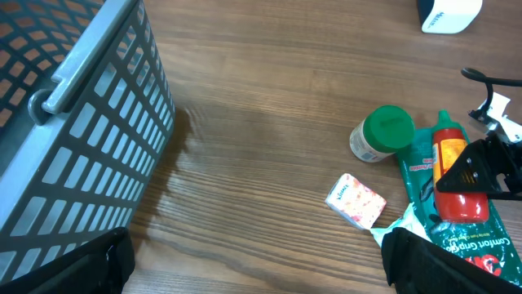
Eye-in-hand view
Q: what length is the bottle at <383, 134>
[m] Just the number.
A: 0.098
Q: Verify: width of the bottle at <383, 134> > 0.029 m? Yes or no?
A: Yes
